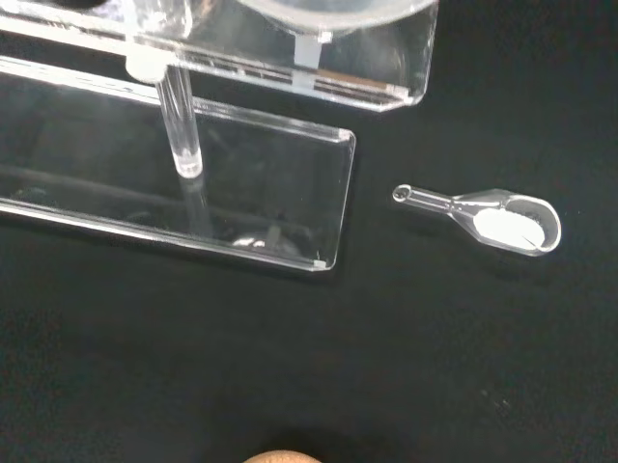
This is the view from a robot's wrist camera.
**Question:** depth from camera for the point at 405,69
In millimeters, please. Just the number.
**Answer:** 191

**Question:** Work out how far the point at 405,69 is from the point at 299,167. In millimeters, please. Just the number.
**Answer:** 189

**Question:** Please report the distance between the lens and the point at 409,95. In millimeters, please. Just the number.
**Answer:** 189

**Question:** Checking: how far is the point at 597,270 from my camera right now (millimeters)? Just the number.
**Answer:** 380

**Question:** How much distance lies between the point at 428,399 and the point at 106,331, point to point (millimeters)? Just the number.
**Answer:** 187

